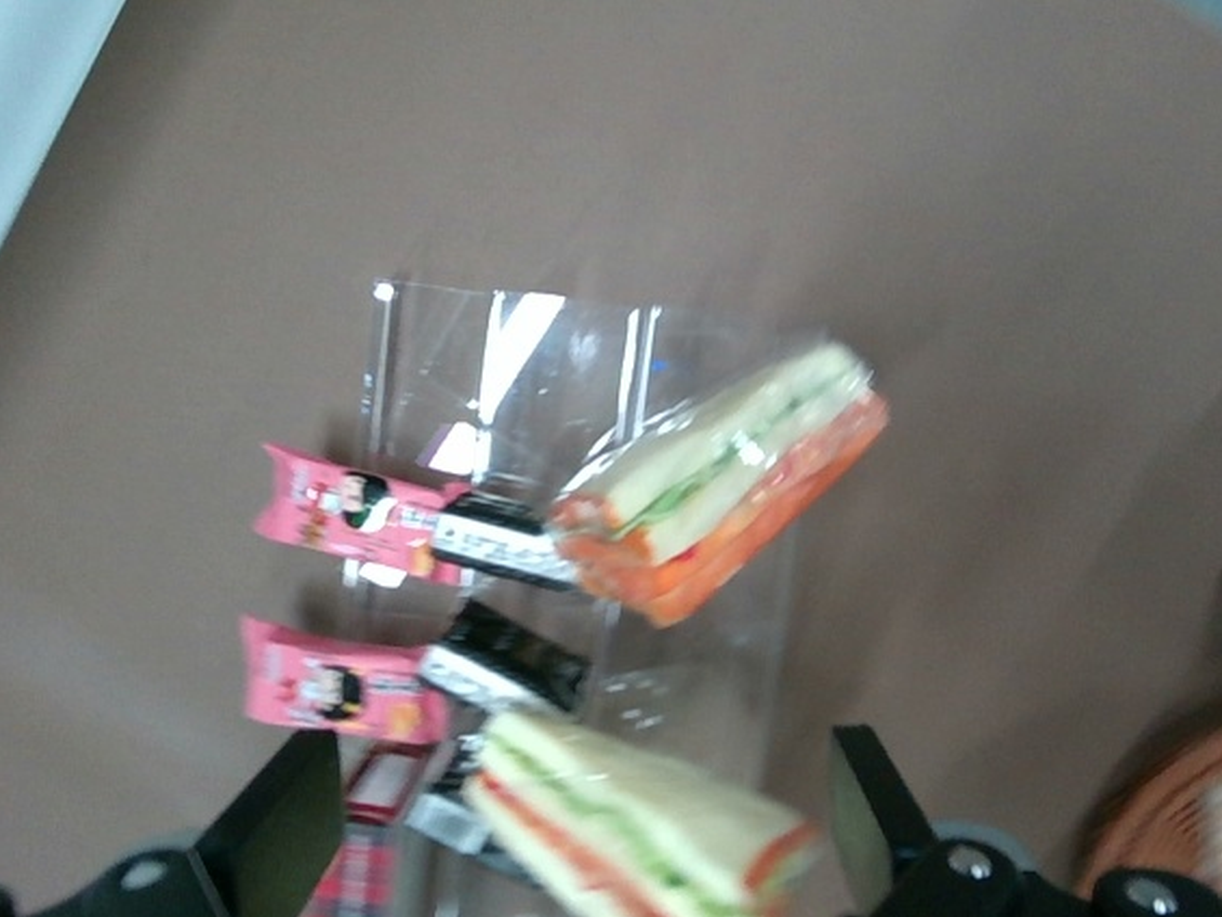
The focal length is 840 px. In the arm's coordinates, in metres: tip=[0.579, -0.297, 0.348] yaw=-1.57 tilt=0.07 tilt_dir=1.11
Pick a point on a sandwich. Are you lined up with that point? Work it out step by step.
Sandwich: at (675, 864)
Going straight down, the gripper lands at: (639, 582)
Error right in the image ≈ 0.010 m
Error up in the image ≈ -0.106 m
Image right, in the arm's axes = (cos(yaw), sin(yaw)) = (cos(-1.57), sin(-1.57)) = (0.001, -1.000)
Image up, in the arm's axes = (-sin(yaw), cos(yaw)) = (1.000, 0.001)
Move = error right × image right + error up × image up = 0.010 × (0.001, -1.000) + (-0.106) × (1.000, 0.001) = (-0.106, -0.010) m
New position = tip + move = (0.579, -0.297) + (-0.106, -0.010) = (0.473, -0.307) m
Length of the move = √((-0.106)² + (-0.010)²) = 0.106 m
Lined up (within 0.02 m)? 0.106 ≥ 0.02, so no
